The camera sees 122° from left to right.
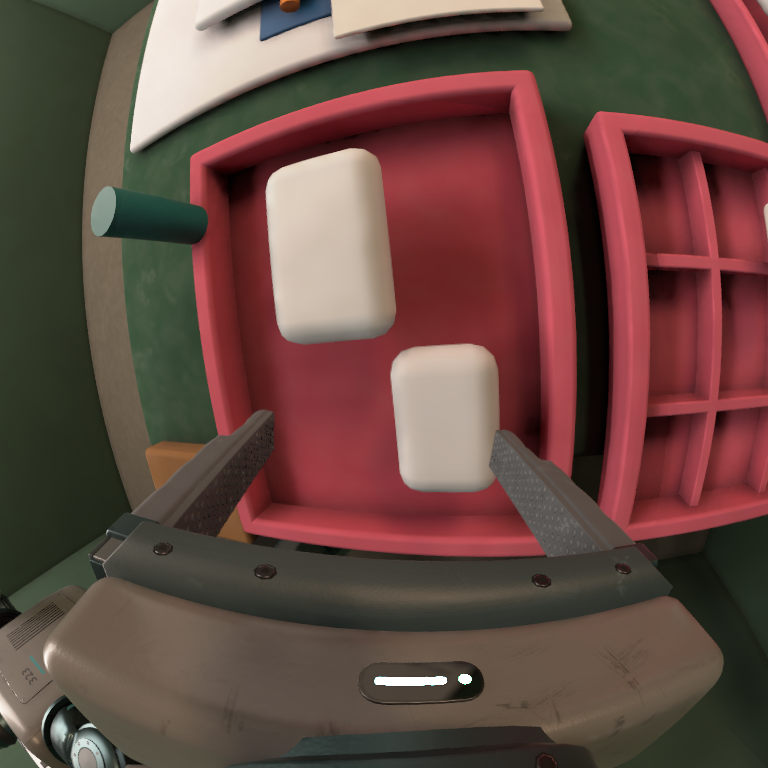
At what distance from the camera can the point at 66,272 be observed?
138.1 centimetres

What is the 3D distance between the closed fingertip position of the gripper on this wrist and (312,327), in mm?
133

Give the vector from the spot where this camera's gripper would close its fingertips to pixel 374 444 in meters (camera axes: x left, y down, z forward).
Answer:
(0.011, 0.036, 0.201)

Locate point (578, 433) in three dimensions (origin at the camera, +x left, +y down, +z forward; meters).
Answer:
(-0.213, 0.054, 0.354)

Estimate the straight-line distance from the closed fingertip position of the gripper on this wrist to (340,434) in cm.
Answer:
21.7

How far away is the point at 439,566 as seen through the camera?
71 mm

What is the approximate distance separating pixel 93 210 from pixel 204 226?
133mm

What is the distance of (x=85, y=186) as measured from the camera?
1.379m

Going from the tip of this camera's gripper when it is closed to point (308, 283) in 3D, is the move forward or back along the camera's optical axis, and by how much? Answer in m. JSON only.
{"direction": "forward", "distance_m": 0.079}

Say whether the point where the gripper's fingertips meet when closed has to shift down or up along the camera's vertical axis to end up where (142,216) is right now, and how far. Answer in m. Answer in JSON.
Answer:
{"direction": "up", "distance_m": 0.190}

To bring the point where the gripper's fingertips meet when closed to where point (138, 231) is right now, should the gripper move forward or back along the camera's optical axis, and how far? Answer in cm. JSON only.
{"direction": "forward", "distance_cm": 6.3}

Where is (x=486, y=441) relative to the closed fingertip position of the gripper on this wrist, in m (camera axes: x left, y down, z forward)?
(-0.081, 0.013, 0.072)

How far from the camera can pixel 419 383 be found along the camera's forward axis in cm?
27.9

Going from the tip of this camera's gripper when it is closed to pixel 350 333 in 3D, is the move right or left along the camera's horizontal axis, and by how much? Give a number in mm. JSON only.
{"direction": "left", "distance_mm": 28}

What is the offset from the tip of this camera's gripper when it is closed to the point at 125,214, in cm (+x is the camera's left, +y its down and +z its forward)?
(23.2, -18.5, 3.5)

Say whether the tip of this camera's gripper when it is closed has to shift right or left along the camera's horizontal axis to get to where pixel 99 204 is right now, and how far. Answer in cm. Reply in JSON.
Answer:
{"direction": "left", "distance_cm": 26.4}

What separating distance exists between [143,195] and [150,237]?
46 millimetres

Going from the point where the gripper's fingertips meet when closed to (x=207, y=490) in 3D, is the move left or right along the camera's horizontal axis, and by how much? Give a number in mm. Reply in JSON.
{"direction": "left", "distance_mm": 61}

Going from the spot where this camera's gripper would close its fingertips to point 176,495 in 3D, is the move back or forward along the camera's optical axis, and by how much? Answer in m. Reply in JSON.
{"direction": "back", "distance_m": 0.105}

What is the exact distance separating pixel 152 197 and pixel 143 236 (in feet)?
0.131
